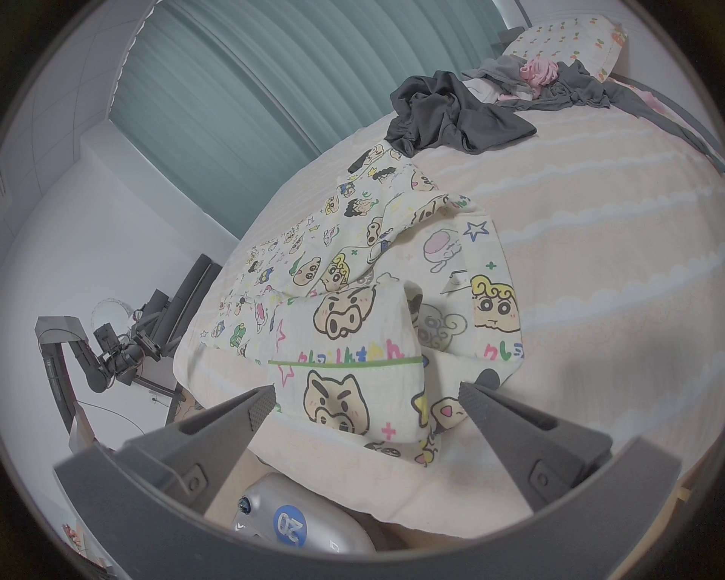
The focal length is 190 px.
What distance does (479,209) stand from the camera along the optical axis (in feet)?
0.53

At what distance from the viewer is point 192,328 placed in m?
0.64

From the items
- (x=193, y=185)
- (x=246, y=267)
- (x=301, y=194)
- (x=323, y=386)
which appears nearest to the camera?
(x=323, y=386)

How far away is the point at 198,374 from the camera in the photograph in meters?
0.35

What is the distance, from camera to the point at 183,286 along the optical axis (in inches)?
65.87

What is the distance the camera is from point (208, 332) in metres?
0.40

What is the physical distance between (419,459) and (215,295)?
0.83m

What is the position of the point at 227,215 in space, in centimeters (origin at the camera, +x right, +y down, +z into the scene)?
(-161.6, -91.2, 198.2)

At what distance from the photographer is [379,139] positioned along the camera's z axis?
541mm

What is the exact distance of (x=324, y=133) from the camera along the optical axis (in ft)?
4.01

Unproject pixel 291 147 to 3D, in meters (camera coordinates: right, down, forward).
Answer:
(-0.580, -1.172, 1.331)

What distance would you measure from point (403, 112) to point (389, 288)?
39.4 centimetres

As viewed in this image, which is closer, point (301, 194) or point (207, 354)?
point (207, 354)

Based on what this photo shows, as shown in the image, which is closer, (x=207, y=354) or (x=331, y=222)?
(x=331, y=222)

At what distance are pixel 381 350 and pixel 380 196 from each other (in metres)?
0.23

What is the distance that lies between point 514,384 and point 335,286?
0.18m

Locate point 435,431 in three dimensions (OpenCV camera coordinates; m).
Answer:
(0.041, 0.078, 0.090)

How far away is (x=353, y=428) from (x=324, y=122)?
1708 millimetres

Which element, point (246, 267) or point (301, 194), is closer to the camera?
point (246, 267)

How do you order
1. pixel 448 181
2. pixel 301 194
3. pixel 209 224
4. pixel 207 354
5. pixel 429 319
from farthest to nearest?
pixel 209 224 → pixel 301 194 → pixel 207 354 → pixel 448 181 → pixel 429 319

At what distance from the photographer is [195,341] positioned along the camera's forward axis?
502 mm

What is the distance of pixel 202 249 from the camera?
6.254 ft

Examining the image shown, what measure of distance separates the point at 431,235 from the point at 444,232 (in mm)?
13
